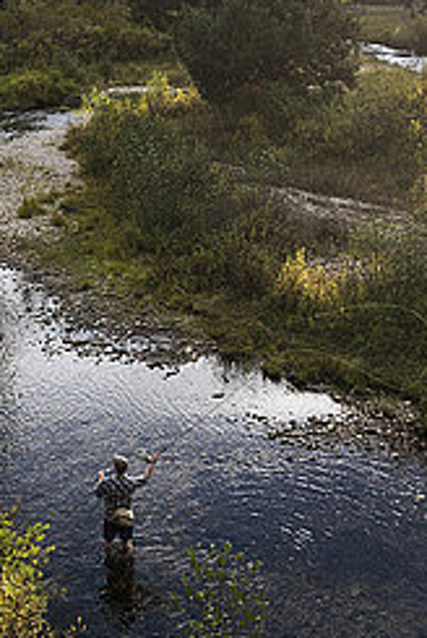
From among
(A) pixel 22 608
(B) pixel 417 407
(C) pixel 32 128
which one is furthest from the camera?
(C) pixel 32 128

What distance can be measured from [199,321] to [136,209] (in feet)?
21.1

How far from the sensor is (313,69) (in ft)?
103

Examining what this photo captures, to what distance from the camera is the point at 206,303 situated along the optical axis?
802 inches

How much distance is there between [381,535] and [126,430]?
4.72m

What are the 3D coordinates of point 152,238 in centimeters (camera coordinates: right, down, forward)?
(-155, -208, 2333)

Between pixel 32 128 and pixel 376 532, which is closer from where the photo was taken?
pixel 376 532

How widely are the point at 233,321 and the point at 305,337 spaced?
1685mm

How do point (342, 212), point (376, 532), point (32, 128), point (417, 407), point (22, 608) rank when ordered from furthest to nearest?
point (32, 128) → point (342, 212) → point (417, 407) → point (376, 532) → point (22, 608)

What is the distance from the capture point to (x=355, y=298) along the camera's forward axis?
19.1 metres

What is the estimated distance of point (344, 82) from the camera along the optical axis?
107ft

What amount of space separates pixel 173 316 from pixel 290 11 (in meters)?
15.0

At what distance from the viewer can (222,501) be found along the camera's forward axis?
13402 millimetres

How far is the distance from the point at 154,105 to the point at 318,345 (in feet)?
63.2

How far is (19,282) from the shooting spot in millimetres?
22092

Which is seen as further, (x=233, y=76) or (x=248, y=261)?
(x=233, y=76)

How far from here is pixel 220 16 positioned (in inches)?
1214

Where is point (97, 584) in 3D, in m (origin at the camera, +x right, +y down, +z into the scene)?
(-1.40, 3.19, 11.42)

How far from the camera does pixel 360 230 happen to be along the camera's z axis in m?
22.0

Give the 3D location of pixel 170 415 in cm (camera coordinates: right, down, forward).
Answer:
(-74, 163, 1599)

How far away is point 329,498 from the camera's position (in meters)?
13.5

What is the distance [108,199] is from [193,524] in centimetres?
1612

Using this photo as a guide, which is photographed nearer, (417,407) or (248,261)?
(417,407)
